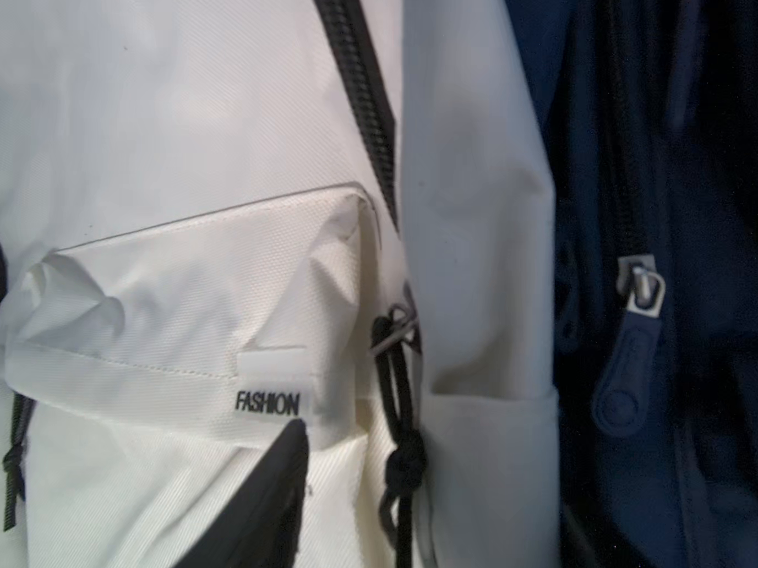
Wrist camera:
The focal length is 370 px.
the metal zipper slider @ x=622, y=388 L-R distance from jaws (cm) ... 5 right
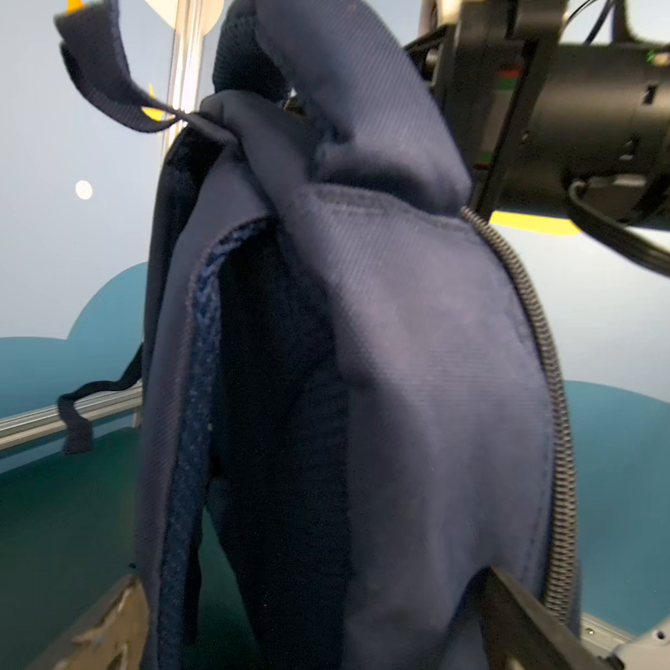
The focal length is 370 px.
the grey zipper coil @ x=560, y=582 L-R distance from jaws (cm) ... 5 right
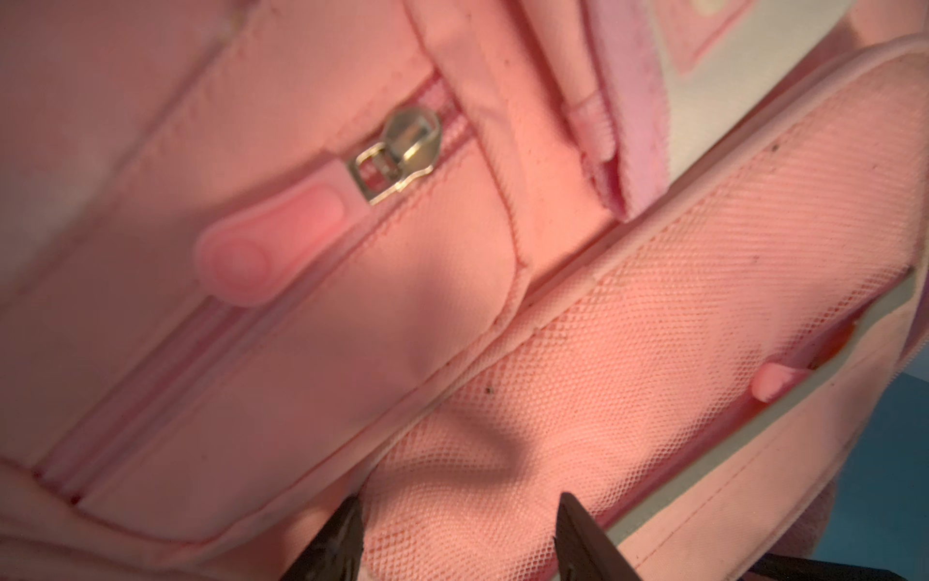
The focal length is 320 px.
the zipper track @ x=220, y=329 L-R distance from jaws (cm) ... 5 left
